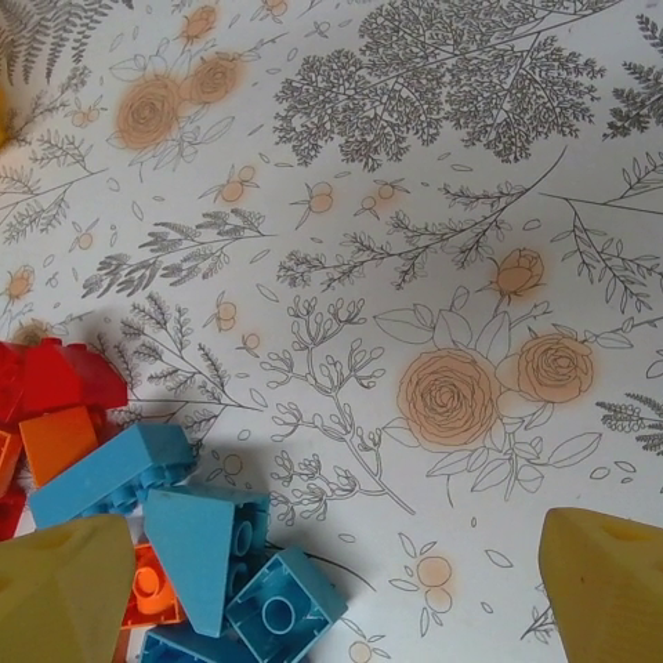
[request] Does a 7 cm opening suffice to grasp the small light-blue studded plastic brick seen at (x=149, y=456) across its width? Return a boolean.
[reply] true
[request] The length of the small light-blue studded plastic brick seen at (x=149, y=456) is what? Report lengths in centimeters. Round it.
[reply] approx. 7 cm
